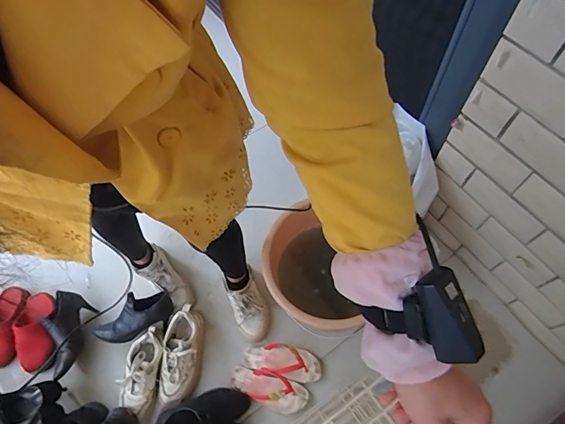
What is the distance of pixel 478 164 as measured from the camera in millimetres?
996

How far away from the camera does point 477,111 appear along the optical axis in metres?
0.897

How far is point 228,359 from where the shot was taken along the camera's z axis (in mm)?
1176

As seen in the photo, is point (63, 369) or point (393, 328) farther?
point (63, 369)

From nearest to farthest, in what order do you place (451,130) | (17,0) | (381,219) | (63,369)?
(17,0)
(381,219)
(451,130)
(63,369)

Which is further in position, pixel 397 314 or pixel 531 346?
pixel 531 346

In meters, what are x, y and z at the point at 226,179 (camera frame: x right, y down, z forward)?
(-0.092, -0.053, 0.632)

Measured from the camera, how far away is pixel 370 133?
0.284 metres

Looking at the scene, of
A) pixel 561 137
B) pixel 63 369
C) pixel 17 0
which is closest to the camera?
pixel 17 0

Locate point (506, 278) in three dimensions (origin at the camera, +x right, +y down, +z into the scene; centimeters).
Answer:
(68.3, 20.1, 117.9)

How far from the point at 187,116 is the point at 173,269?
0.891m

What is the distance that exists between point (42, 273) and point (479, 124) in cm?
136.4

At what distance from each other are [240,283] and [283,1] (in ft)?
3.329

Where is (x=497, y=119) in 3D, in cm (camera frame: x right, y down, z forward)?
(48.4, -20.9, 86.7)

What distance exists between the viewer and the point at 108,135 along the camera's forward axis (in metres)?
0.331

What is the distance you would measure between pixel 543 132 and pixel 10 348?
1530 millimetres

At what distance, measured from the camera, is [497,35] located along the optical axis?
0.756 m

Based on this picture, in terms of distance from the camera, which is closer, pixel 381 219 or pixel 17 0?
pixel 17 0

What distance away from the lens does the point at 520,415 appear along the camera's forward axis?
3.721ft

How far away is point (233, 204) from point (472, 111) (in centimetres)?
61.0

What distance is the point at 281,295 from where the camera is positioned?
36.58 inches

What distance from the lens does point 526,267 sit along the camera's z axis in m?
1.068

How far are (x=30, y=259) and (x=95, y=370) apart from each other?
428mm
